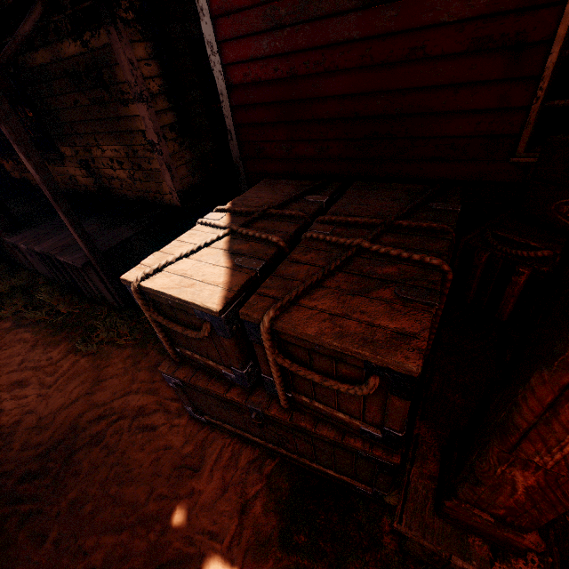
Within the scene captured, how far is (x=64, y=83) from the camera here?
4.86m

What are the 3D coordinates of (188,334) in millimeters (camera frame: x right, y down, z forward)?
(-701, 365, 2068)

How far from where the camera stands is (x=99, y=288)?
15.0ft

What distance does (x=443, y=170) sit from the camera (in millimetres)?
2979

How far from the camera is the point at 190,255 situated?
7.27ft

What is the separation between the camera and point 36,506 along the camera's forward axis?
8.60ft

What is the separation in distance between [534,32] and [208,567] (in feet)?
15.5

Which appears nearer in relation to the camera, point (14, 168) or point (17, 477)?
point (17, 477)

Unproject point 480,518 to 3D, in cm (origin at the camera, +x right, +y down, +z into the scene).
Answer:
(87, 104, 126)

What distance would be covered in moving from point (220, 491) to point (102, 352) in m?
2.66

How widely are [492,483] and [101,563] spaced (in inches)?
115

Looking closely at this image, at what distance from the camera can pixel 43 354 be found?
419 cm

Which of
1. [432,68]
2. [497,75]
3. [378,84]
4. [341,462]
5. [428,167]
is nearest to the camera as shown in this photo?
[341,462]

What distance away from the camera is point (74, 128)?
5.48m

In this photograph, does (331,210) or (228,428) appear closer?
(331,210)

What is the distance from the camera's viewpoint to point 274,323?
1.53 m

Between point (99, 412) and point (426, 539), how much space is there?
344cm

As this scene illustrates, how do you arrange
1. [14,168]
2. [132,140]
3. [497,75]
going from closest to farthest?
[497,75] < [132,140] < [14,168]

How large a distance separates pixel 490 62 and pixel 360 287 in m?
2.35

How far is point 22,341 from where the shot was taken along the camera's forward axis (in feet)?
14.6

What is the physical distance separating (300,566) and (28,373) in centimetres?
414

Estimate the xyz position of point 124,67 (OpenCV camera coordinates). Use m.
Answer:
(-2.27, -3.07, 4.02)

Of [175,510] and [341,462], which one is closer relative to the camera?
[341,462]
